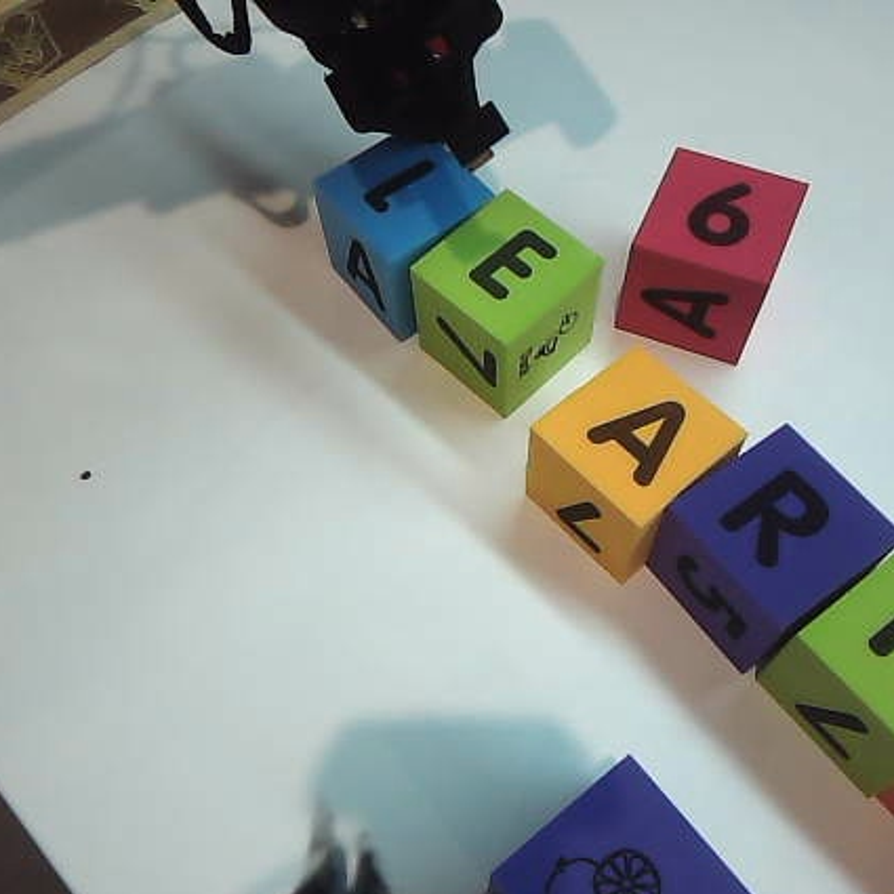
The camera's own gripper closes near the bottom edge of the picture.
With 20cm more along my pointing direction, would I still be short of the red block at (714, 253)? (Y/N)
Y.
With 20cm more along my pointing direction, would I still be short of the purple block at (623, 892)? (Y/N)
N.
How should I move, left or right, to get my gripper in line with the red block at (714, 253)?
Right.
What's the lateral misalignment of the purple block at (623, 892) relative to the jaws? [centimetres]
Right 5.6cm.
